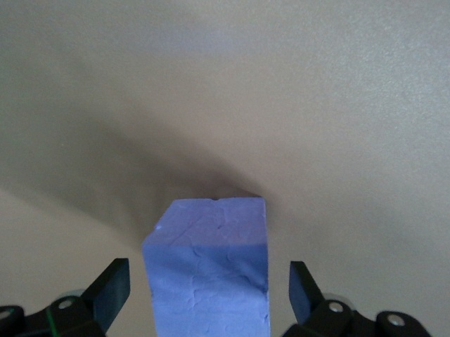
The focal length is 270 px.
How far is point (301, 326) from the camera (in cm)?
8.7
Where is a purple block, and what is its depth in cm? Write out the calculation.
Position in the image: (205, 249)
Edges: (146, 270), (267, 266)
Size in the image = √((267 - 146)² + (270 - 266)²) = 121 px
True size ≈ 5.6 cm
Distance from the camera = focal length × true size / size in the image = 270 × 5.6 / 121 = 12.5 cm
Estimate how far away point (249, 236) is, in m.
0.126
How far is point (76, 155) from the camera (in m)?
0.174
